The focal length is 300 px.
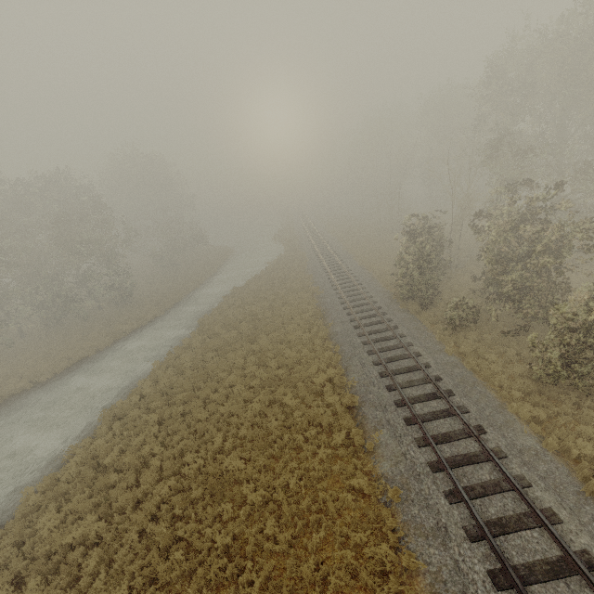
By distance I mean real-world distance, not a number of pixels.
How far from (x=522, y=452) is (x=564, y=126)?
2631cm

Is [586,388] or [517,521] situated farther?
[586,388]

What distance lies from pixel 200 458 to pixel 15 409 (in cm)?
1602

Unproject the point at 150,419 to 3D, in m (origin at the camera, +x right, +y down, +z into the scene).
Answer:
(-7.72, 6.44, 15.68)

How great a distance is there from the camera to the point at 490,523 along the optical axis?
8070mm

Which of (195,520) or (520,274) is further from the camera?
(520,274)

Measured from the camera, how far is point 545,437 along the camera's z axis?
10.5m

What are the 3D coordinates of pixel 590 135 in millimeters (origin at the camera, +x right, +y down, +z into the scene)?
(22656, -12419, 22906)

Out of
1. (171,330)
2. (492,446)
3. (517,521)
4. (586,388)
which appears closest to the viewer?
(517,521)

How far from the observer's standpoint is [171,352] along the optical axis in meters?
21.5

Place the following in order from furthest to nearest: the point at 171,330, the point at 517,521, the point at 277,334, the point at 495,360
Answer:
the point at 171,330
the point at 277,334
the point at 495,360
the point at 517,521

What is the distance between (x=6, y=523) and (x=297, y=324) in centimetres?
1681

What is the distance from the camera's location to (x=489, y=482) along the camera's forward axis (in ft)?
29.7

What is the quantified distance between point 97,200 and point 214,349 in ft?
76.9

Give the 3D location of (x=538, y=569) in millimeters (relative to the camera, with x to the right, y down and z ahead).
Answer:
(5756, 6485, 7070)

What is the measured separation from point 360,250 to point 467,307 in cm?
2032

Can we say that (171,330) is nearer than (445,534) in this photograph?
No

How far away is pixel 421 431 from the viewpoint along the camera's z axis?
11.1 metres

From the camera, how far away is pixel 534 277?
1431 centimetres
